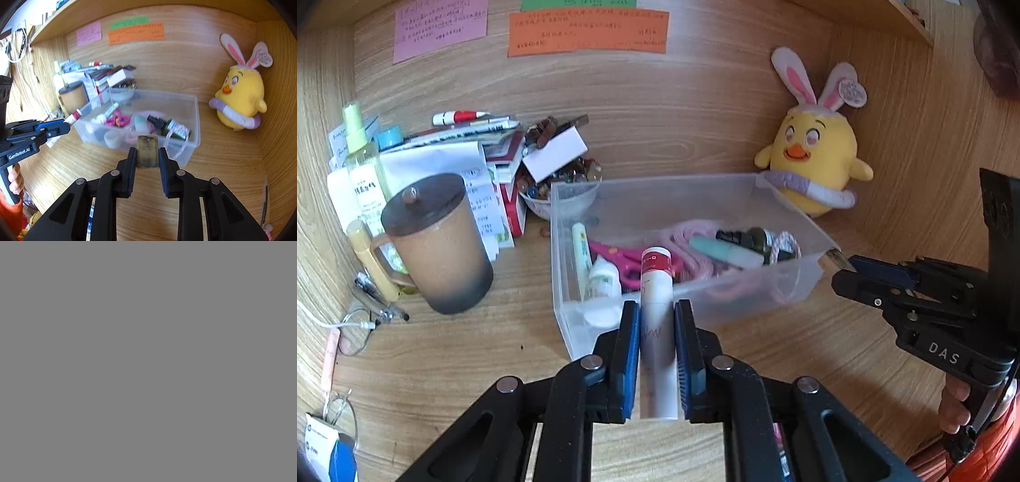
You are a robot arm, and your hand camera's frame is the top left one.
Depth-wise, the point at (x=82, y=77) or the small yellowish block near (x=147, y=148): which comes first? Answer: Going with the small yellowish block near (x=147, y=148).
How far from the small yellowish block near (x=147, y=148) is the point at (x=156, y=60)? Measure in mm. Answer: 331 mm or so.
Depth check: is the point at (x=184, y=92) in front of the point at (x=214, y=135) from the camera's point of view? Yes or no? Answer: no
Compared with the point at (x=156, y=60), is the point at (x=137, y=199) farther from the camera? Yes or no? Answer: no
How far does the camera sit from the point at (x=206, y=42)? Measure in mm. Answer: Around 251 mm.
Range to the point at (x=163, y=86)? Measure in mm. Answer: I'd estimate 395 mm.
